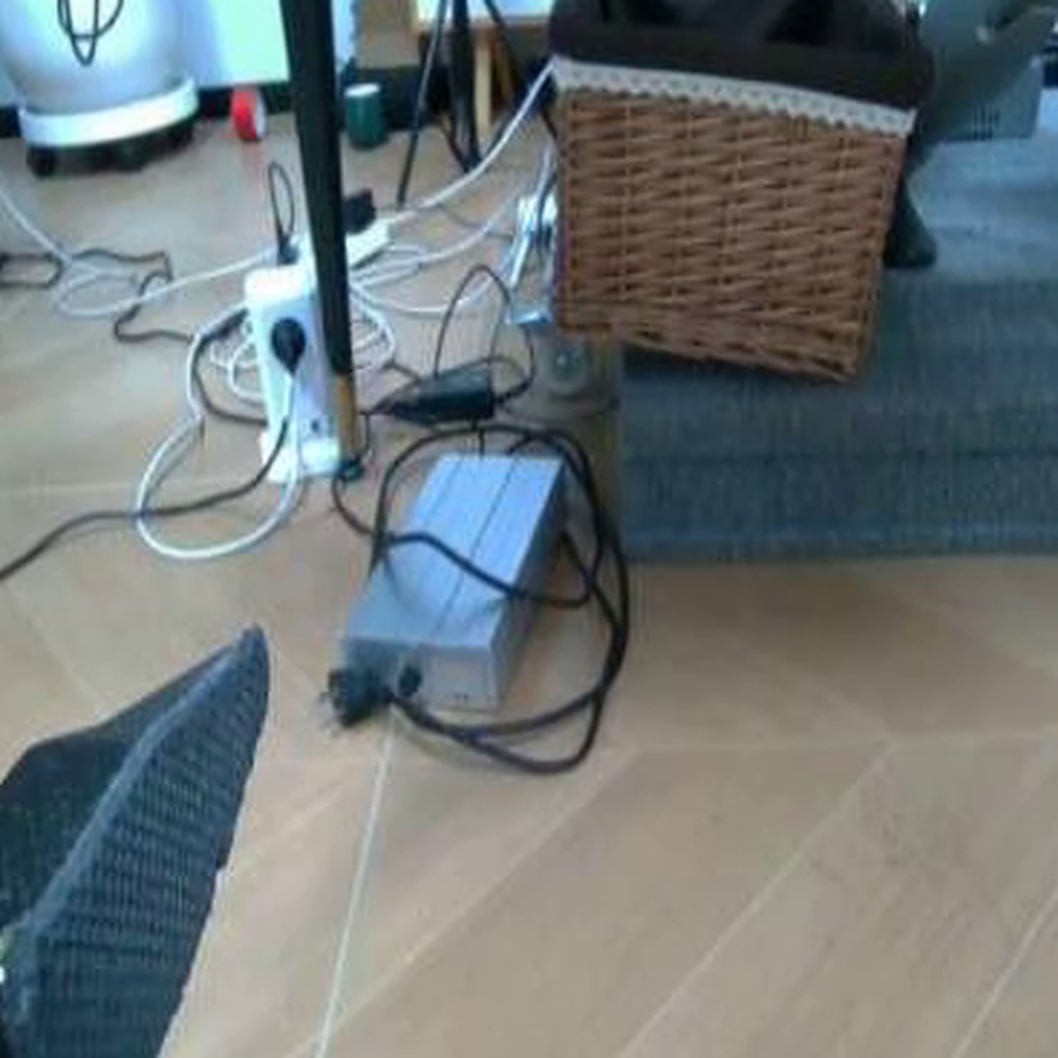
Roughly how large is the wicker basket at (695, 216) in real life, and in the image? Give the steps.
Physical size: about 28.7 cm
Edges: (561, 196), (883, 245)
Size in the image = sqrt((883 - 561)^2 + (245 - 196)^2) = 326 px
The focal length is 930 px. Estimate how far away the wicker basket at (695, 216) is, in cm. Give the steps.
Distance = focal length * physical size / size in the image = 930 * 28.7 / 326 = 81.9 cm
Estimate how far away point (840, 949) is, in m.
0.601
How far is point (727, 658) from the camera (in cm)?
80.7
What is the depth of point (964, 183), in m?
1.273
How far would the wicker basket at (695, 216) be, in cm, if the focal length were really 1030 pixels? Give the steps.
Distance = focal length * physical size / size in the image = 1030 * 28.7 / 326 = 90.7 cm
